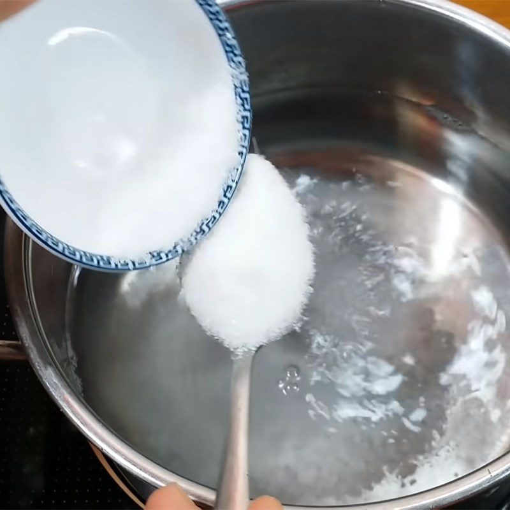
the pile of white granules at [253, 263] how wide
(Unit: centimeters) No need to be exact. ~4 centimeters
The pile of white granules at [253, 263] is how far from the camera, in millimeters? ~313 millimeters
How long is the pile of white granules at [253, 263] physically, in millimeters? ~60 millimeters
